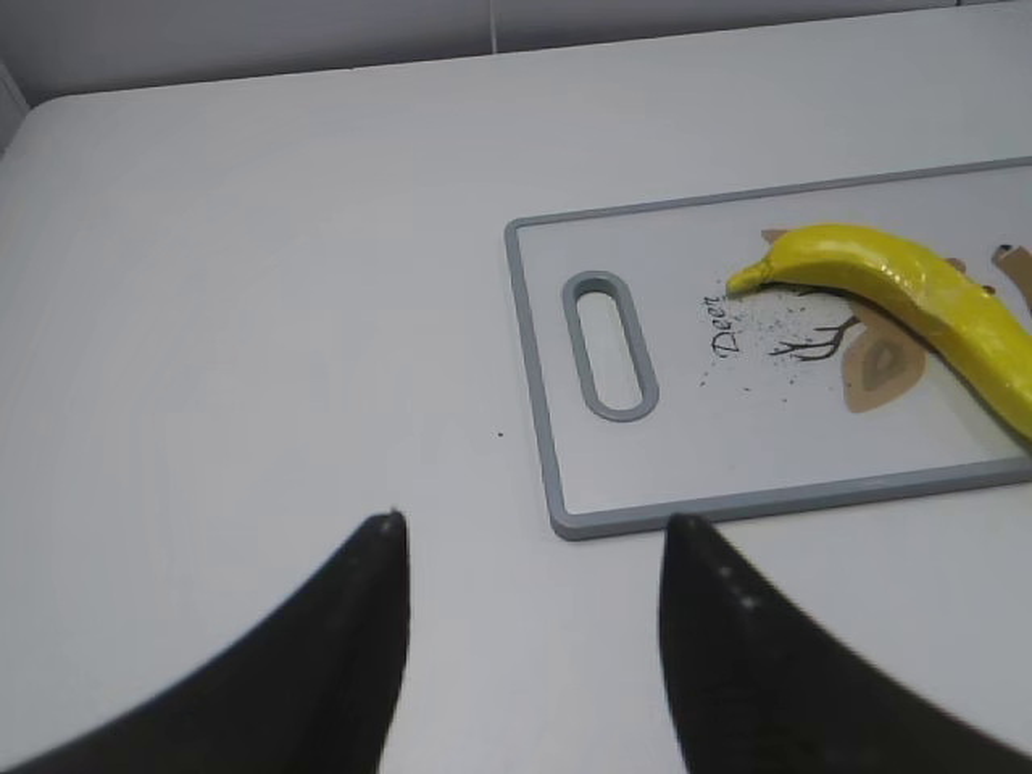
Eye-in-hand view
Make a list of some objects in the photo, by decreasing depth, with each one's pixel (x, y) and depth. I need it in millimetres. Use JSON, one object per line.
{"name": "white cutting board", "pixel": [768, 403], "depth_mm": 414}
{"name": "yellow banana", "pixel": [960, 318], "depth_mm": 408}

